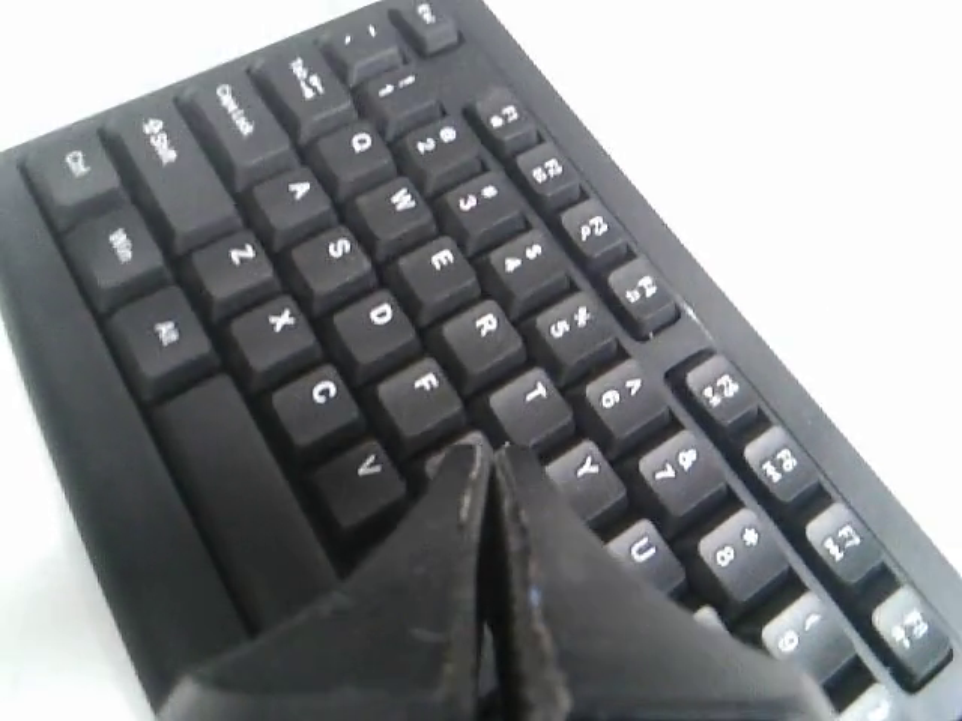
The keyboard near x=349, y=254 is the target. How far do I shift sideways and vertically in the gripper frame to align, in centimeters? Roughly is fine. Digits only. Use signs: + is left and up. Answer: 3, 3
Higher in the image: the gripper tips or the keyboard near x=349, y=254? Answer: the keyboard near x=349, y=254
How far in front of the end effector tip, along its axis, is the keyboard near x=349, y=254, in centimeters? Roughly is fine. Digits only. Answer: 6
